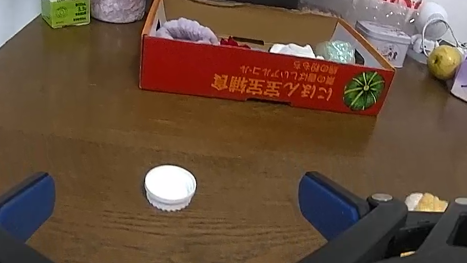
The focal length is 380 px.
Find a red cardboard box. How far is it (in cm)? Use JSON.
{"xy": [261, 82], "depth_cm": 44.8}
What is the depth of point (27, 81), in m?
0.451
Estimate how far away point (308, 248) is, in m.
0.262
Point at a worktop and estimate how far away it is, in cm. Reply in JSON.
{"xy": [77, 108], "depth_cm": 40.9}
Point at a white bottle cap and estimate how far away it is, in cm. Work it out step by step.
Position in the image: (170, 188)
Opposite edges: (144, 188), (196, 188)
Size in the image = 196 − 144 = 52 px
Physical size ≈ 4.1 cm
Distance from the camera = focal length × physical size / size in the image = 380 × 4.1 / 52 = 30.0 cm
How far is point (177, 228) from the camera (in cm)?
27.4
